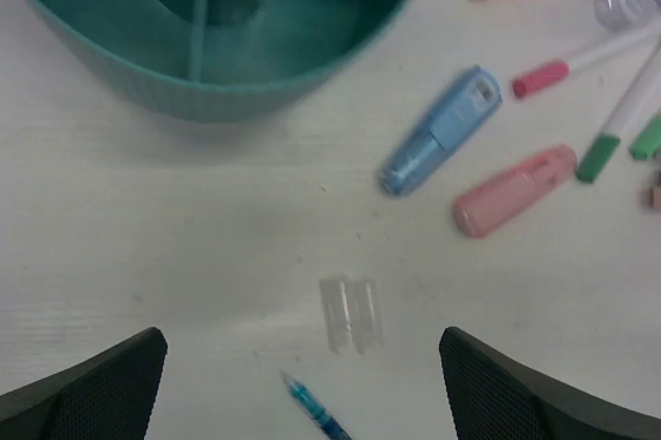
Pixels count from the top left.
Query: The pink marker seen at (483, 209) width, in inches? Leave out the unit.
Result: 1.0
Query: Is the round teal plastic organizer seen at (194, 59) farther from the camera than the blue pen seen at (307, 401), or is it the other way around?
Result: blue pen
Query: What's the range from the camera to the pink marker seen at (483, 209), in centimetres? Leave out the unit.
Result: 26.2
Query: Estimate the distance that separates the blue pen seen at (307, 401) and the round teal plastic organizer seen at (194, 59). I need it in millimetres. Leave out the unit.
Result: 183
